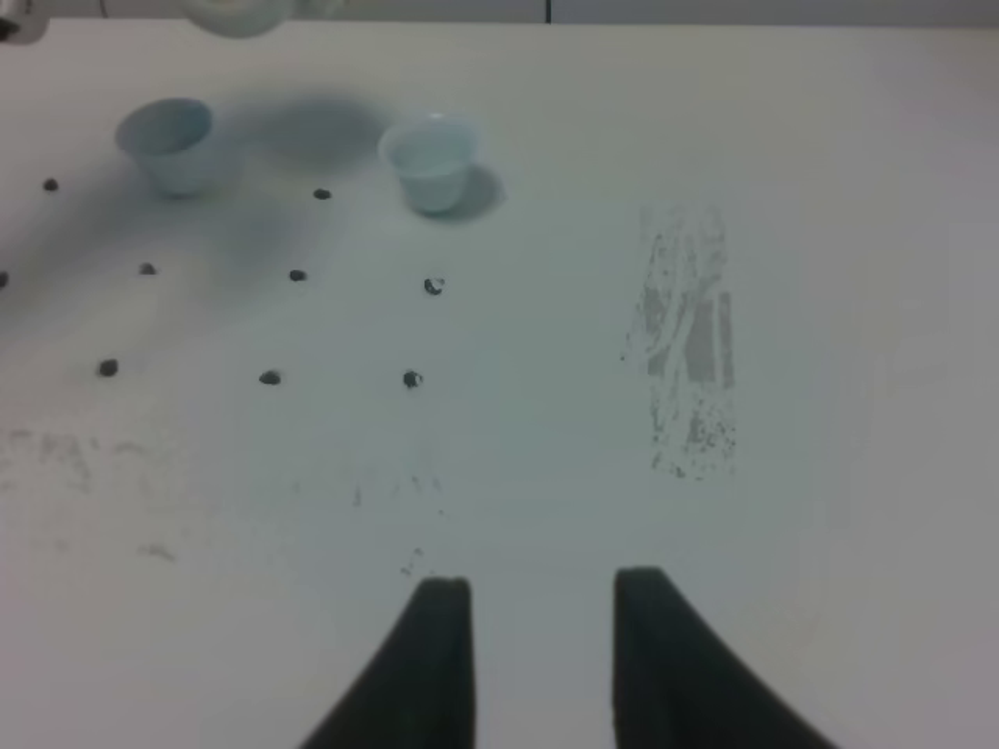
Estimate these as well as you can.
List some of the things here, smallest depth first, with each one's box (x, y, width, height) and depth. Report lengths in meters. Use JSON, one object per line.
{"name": "white cup", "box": [379, 114, 99, 100], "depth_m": 0.556}
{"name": "white cup", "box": [116, 98, 115, 99], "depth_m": 0.575}

